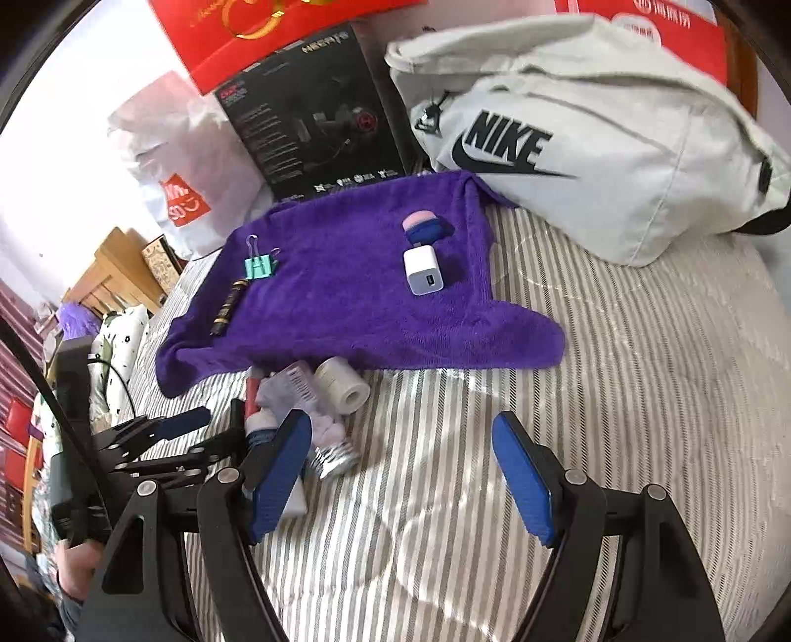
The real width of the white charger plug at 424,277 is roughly 0.025 m.
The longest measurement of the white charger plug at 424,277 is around 0.039 m.
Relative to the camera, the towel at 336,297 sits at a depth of 0.275 m.
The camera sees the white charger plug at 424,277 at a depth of 0.232 m.
